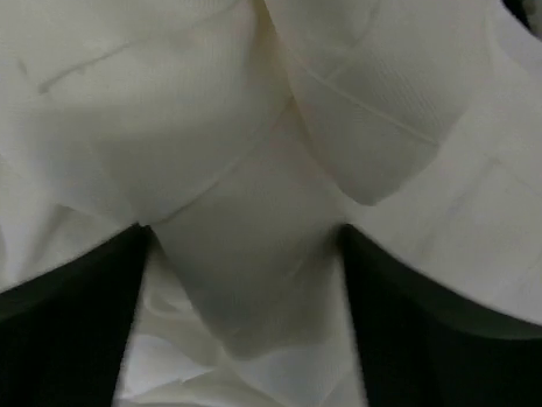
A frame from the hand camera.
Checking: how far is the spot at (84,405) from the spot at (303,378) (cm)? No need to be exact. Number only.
7

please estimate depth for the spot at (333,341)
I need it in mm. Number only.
144

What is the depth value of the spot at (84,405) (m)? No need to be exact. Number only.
0.10

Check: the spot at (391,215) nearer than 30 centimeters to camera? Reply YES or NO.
YES

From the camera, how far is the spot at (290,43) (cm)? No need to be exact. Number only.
10

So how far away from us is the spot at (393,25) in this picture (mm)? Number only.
97

